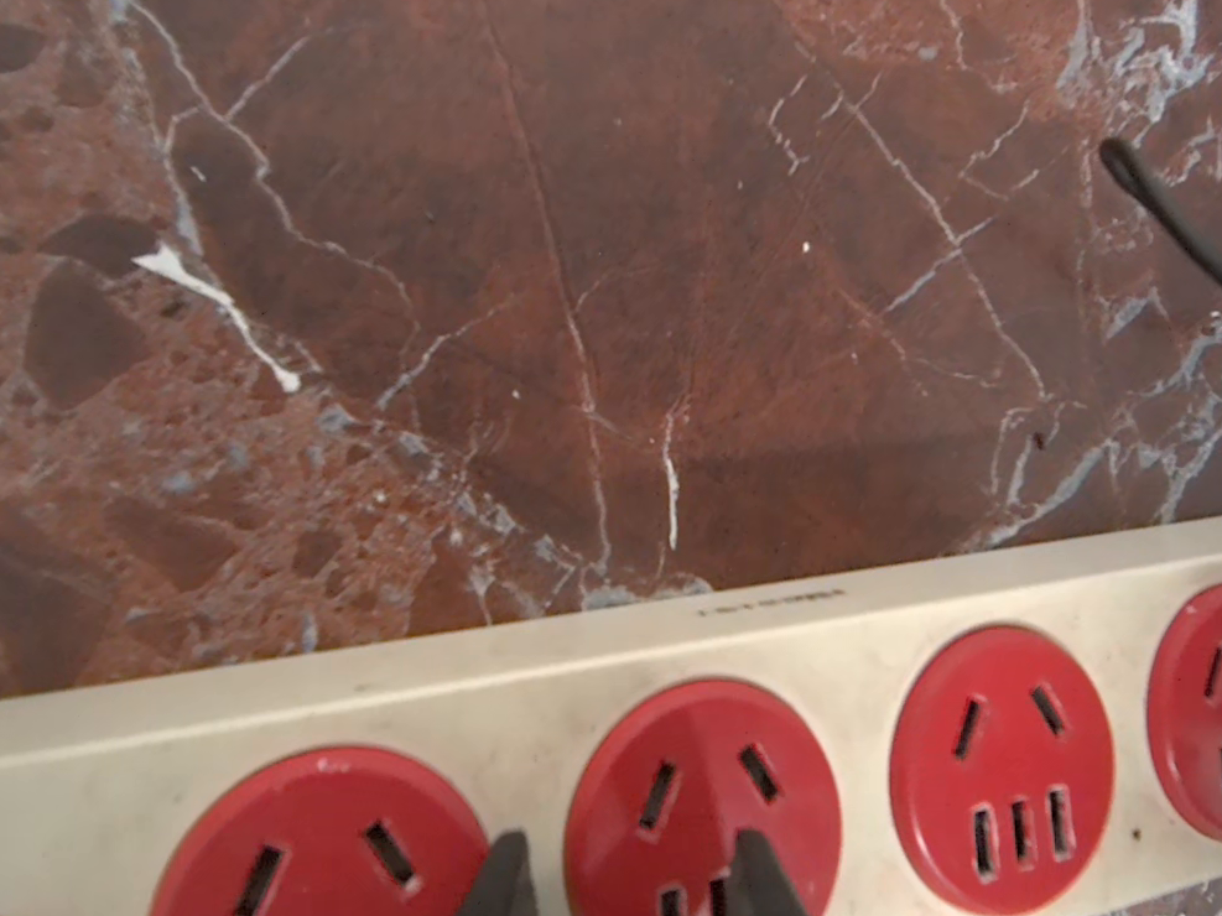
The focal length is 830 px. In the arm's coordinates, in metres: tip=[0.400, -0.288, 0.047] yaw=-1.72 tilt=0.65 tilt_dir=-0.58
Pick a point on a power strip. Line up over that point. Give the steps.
Power strip: pixel (469, 692)
Spot straight below the gripper: (614, 861)
Error right in the picture ≈ -0.017 m
Error up in the picture ≈ 0.019 m
Picture right, in the arm's axes = (cos(yaw), sin(yaw)) = (cos(-1.72), sin(-1.72)) = (-0.149, -0.989)
Picture up, in the arm's axes = (-sin(yaw), cos(yaw)) = (0.989, -0.149)
Move = error right × picture right + error up × picture up = -0.017 × (-0.149, -0.989) + 0.019 × (0.989, -0.149) = (0.021, 0.014) m
Goal = tip + move = (0.400, -0.288) + (0.021, 0.014) = (0.421, -0.274) m
Length of the move = √(0.021² + 0.014²) = 0.025 m
Lined up already (within 0.02 m)? 0.025 ≥ 0.02, so no
